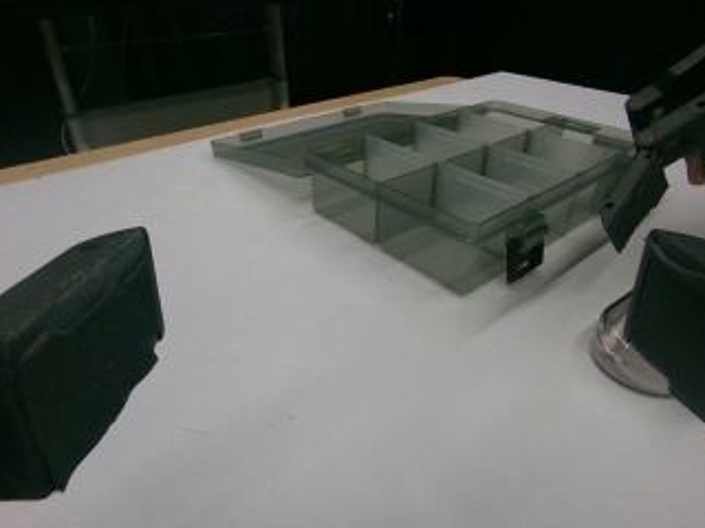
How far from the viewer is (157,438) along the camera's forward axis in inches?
6.60

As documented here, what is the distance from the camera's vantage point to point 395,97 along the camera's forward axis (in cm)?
59.8

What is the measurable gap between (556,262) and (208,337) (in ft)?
0.62

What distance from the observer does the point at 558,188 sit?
0.25m

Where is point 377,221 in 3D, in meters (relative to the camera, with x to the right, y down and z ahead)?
(0.014, -0.024, 0.268)

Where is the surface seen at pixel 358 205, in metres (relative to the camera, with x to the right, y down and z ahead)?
(0.003, -0.034, 0.278)

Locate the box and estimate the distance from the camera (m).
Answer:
[443, 188], 0.280 m

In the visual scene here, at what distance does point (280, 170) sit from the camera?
33.3cm

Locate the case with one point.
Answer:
(617,339)

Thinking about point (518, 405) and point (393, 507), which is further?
point (518, 405)

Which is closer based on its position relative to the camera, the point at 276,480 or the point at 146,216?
the point at 276,480

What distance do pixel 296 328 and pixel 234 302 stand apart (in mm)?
38

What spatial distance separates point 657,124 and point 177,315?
9.27 inches

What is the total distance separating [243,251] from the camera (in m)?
0.28

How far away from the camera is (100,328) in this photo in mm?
71

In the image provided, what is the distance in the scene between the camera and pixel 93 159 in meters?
0.44

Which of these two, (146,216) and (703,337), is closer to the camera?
(703,337)

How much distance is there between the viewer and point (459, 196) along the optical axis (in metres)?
0.27

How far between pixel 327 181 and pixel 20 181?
9.70 inches
